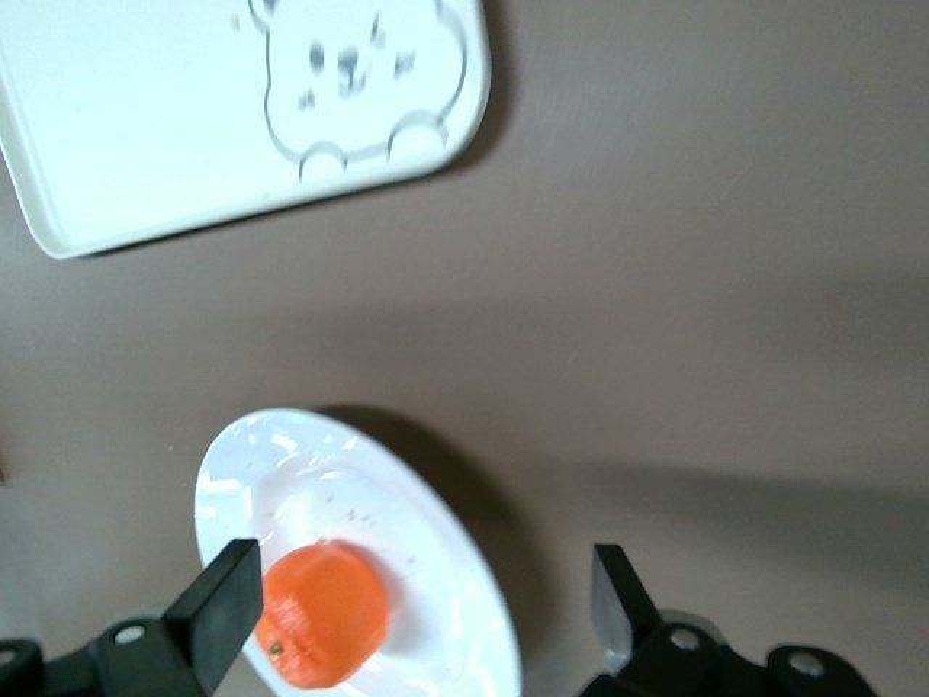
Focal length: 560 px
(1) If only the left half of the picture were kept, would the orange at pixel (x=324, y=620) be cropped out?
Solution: no
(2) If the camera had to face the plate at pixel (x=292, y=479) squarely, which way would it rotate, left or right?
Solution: left
